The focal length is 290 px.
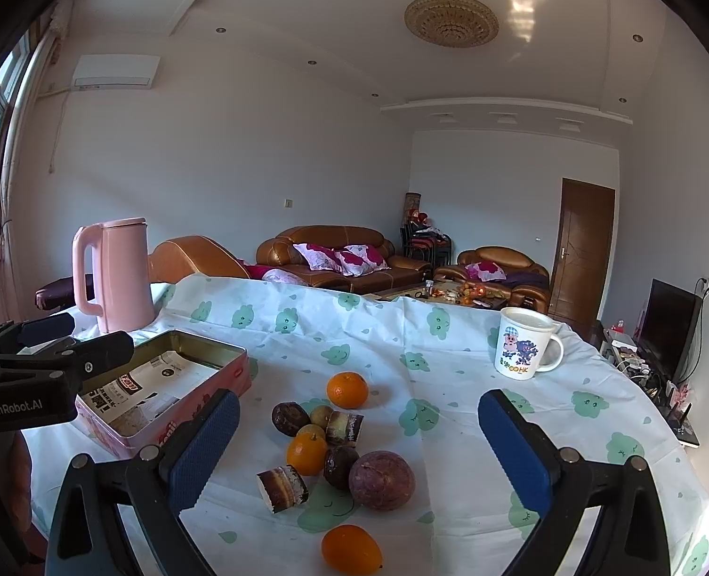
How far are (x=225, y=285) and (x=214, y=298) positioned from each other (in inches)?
1.57

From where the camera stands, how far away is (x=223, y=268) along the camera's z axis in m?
1.372

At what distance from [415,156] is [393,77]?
6.369ft

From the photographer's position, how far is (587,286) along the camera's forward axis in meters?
3.205

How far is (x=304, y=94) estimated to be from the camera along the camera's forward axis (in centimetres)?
285.4

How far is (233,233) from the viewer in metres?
2.647

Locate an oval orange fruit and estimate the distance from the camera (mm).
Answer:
[351,550], 120 mm

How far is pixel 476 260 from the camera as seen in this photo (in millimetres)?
3873

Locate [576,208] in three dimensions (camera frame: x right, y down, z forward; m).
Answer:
(3.227, -1.231, 3.189)

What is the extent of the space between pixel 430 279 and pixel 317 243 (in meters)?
1.633

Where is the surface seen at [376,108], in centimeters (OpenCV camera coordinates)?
(32.3, -276.0, 382.0)

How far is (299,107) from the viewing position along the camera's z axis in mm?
2869

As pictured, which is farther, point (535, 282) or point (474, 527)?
point (535, 282)

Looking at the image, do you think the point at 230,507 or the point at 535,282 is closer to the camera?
the point at 230,507

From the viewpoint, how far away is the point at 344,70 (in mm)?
2804

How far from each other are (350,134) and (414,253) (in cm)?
201.0

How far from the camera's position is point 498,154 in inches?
150.34

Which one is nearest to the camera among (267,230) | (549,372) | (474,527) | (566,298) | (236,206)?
(474,527)

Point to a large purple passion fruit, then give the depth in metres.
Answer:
[382,472], 0.170 metres
